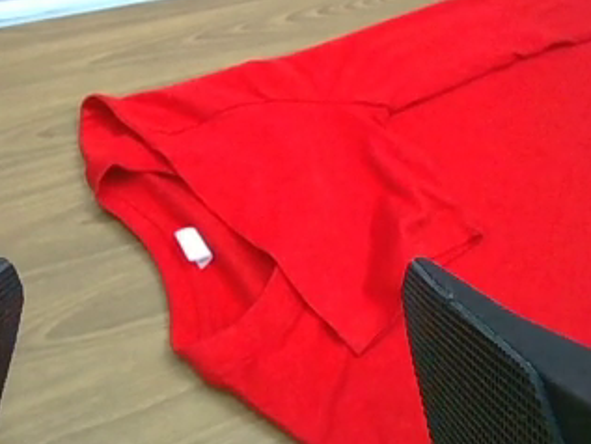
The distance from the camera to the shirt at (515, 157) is 60 cm.
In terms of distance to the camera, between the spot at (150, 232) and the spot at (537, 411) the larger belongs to the spot at (150, 232).
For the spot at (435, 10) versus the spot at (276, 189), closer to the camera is the spot at (276, 189).
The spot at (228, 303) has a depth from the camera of 47 cm.
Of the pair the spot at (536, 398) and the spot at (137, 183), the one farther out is the spot at (137, 183).
